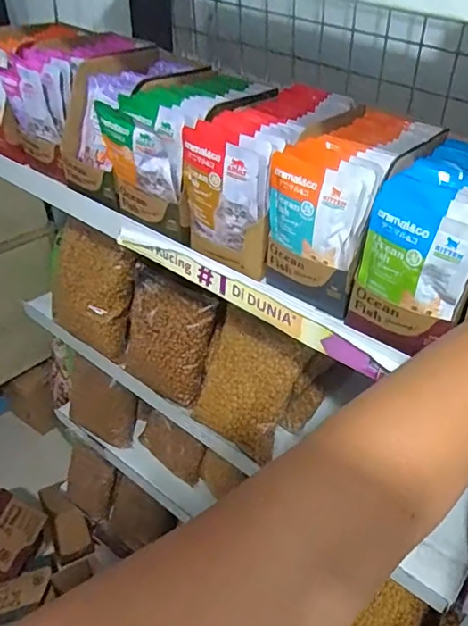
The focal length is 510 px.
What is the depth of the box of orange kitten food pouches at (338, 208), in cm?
54.9
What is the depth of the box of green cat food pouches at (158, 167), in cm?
61.4
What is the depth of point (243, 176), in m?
0.521
